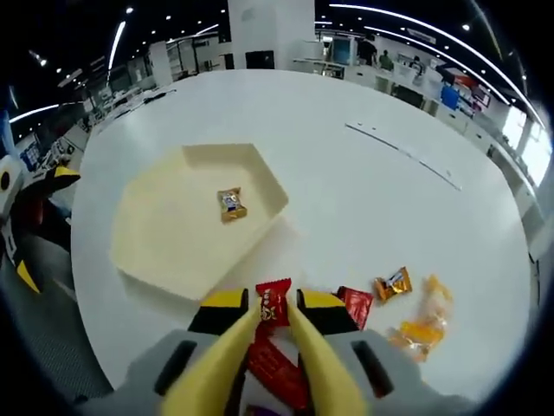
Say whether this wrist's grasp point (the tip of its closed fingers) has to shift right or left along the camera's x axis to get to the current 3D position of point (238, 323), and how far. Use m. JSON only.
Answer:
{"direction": "left", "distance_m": 0.027}

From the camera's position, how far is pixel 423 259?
0.15 meters

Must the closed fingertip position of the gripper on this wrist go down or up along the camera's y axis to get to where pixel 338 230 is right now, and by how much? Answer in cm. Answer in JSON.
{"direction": "up", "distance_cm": 3.3}

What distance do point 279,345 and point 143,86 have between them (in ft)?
20.88

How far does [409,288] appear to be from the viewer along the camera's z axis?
0.420ft

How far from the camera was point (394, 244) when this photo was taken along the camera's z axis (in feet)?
0.55

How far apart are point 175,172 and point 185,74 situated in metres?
6.69

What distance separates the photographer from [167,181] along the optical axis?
0.771 feet

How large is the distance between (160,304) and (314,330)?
0.502ft

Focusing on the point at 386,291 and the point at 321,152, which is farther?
the point at 321,152

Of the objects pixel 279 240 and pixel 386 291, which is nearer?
pixel 386 291

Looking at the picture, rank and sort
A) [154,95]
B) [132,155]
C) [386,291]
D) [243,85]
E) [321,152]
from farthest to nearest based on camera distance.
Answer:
[154,95], [243,85], [132,155], [321,152], [386,291]

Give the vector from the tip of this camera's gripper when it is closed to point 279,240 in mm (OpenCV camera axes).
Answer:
(-6, -25, 52)

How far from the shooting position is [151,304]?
0.438 feet

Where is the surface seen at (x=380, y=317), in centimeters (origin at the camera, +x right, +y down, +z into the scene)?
(9.5, 9.6, 12.1)

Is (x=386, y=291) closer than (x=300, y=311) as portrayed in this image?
No

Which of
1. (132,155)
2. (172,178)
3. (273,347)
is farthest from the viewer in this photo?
(132,155)

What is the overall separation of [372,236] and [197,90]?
889mm

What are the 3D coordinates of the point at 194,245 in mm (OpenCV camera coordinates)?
(-82, 37, 173)

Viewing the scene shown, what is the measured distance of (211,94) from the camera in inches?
22.53

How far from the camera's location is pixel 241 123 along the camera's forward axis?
1.162ft

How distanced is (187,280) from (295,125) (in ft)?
1.08

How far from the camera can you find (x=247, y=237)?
0.578ft

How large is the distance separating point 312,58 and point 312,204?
2650mm

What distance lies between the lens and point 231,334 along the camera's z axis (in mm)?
60

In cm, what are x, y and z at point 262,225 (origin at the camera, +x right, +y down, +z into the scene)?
(-1.1, 1.6, 18.1)

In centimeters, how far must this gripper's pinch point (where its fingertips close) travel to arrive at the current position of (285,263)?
3.6
